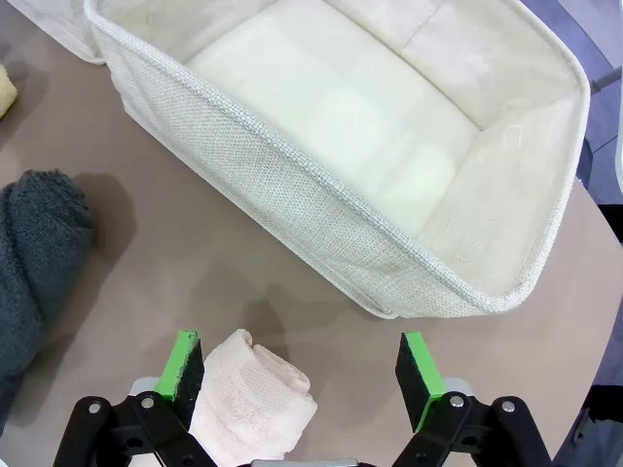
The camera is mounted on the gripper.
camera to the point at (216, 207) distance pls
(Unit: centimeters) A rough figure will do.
roughly 24 cm
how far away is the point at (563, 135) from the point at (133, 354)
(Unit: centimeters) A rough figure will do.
roughly 33 cm
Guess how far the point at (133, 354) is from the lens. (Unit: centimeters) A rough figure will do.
roughly 22 cm
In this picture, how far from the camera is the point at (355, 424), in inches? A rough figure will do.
roughly 10 in
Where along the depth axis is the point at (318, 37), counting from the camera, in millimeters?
roughly 275 mm
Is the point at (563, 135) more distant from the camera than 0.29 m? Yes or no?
no
